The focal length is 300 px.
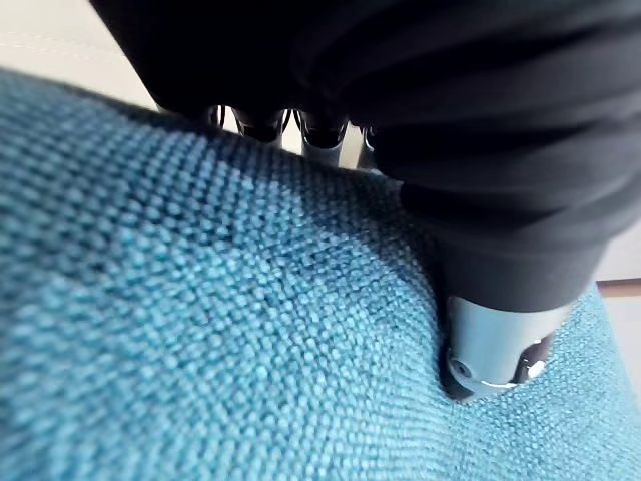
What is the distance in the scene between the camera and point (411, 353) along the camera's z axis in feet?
0.266

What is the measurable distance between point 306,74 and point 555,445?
0.146 m

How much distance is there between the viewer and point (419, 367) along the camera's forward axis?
0.272 feet

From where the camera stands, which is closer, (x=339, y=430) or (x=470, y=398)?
(x=339, y=430)

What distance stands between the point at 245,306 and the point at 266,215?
0.070 feet

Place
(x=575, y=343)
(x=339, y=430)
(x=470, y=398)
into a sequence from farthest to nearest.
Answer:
(x=575, y=343)
(x=470, y=398)
(x=339, y=430)

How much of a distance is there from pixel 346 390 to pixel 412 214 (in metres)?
0.043

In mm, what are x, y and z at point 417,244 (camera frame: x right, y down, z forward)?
(26, -2, 88)

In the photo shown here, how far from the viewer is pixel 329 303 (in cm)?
7.0

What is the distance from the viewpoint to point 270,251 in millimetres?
67

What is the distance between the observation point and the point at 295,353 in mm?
63

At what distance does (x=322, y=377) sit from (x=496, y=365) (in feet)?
0.171

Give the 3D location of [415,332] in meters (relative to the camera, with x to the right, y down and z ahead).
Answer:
(0.023, 0.022, 0.082)

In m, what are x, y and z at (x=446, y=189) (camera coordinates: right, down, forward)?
(0.024, -0.012, 0.062)

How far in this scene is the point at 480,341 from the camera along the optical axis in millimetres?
82

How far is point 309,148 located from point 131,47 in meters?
0.073

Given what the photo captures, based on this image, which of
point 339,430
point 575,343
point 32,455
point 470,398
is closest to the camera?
point 32,455

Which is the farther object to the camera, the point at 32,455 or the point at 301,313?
the point at 301,313

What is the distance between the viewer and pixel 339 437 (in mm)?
63

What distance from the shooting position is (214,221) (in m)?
0.062

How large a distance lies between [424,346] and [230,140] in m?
0.074

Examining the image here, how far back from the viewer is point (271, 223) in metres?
0.070

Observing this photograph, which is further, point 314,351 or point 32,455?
point 314,351
